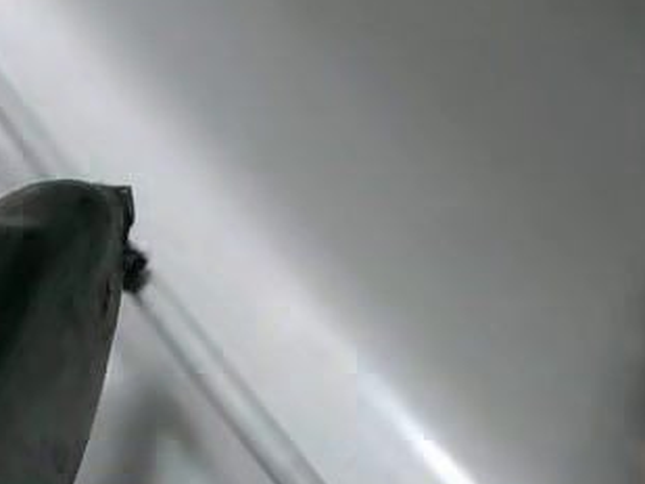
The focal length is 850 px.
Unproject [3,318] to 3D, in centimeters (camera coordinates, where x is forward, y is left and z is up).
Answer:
(6.9, 2.5, -0.6)

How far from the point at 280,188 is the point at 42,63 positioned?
0.07m

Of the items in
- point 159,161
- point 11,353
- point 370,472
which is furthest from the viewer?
point 159,161

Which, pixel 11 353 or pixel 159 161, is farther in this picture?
pixel 159 161

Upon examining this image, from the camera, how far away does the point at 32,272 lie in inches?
2.95

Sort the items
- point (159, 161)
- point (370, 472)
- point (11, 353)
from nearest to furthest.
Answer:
point (11, 353) → point (370, 472) → point (159, 161)

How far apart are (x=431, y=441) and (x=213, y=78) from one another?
0.07m

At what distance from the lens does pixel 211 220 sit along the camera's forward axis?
147 mm

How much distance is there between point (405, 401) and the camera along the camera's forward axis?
5.15 inches

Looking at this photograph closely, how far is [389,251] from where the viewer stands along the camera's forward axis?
0.13 metres

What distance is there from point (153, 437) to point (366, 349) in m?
0.03

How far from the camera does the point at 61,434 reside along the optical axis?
0.08 m

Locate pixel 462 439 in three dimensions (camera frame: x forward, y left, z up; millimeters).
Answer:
(125, -20, -28)

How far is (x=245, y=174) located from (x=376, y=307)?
0.108 ft

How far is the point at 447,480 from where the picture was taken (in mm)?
125

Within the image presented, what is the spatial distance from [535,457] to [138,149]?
9.0cm

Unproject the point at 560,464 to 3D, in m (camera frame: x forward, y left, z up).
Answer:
(0.118, -0.032, -0.030)

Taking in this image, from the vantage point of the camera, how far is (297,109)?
13.8cm

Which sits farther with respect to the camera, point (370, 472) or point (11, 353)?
point (370, 472)

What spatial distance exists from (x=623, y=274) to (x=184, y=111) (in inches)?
3.40

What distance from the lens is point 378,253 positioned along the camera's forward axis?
133 millimetres

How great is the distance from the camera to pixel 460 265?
12.2cm
